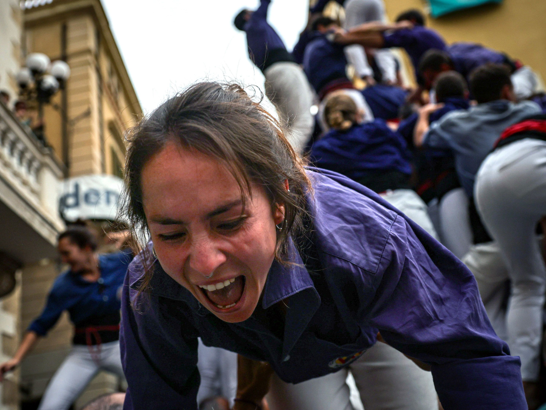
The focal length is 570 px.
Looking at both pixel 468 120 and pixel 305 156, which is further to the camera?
pixel 468 120

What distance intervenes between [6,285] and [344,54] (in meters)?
4.82

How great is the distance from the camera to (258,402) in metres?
1.84

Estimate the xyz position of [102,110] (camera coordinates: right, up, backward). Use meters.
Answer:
(-4.63, 2.55, -15.26)

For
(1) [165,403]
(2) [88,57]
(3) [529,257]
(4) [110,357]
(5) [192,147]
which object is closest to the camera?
(5) [192,147]

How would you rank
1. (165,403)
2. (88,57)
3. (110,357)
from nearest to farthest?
(165,403) < (110,357) < (88,57)

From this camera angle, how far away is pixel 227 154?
1.13 m

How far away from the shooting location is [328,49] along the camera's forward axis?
203 inches

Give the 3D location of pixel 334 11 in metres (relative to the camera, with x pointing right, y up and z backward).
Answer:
(1.50, 4.71, -13.77)

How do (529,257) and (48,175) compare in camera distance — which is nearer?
(529,257)

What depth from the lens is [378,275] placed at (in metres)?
1.22

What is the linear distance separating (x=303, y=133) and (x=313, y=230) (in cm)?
272

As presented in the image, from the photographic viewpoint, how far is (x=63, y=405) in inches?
151

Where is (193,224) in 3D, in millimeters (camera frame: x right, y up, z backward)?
(-160, -38, -1130)

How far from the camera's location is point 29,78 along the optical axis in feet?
28.2

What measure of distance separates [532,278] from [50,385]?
10.5ft

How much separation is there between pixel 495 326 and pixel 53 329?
34.0 feet

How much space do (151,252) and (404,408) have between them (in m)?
0.95

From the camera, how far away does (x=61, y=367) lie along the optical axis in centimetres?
403

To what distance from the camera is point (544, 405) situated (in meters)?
2.27

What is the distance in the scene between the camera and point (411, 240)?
4.29ft

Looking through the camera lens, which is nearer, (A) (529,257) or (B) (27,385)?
(A) (529,257)

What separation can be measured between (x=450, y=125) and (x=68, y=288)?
2.83 m
